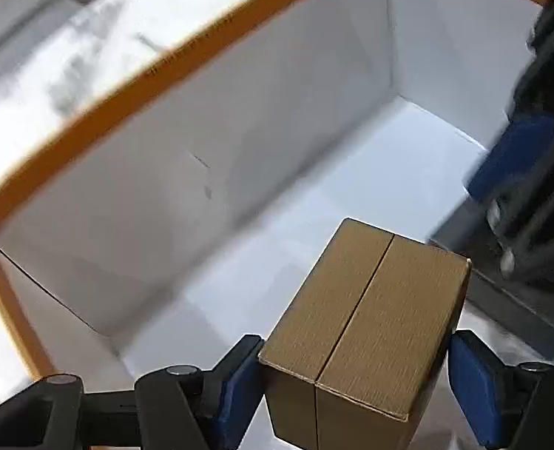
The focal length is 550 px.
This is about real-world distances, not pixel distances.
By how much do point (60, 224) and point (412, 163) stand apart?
6.75 inches

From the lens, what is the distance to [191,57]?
19.4cm

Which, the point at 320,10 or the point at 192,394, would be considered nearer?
the point at 192,394

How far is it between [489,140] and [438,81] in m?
0.041

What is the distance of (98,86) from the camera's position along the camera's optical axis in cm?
36.5

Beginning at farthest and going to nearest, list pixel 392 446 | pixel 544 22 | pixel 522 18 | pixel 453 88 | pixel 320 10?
pixel 453 88 → pixel 320 10 → pixel 522 18 → pixel 544 22 → pixel 392 446

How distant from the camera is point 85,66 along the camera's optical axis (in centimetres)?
38.4

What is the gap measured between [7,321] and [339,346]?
9.3 cm

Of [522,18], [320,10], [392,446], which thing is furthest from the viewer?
[320,10]

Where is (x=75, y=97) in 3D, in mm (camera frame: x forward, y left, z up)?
(365, 146, 88)

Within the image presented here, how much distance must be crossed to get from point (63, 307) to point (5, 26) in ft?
4.361

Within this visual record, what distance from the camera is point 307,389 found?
0.127m

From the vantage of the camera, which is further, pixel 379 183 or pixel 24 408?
pixel 379 183

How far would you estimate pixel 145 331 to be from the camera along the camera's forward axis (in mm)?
254

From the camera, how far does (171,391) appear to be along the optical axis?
9.4 centimetres

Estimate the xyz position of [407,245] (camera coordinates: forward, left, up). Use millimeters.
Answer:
(150, -36, -6)

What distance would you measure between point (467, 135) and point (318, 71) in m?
0.090

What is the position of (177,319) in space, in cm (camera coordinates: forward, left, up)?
(25.4, 4.7, -4.4)

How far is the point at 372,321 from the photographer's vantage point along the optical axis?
0.134m

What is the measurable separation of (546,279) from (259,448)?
14.5cm

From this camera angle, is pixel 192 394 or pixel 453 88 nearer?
pixel 192 394

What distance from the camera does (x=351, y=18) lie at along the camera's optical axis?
0.236 m

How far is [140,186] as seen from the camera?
214 mm
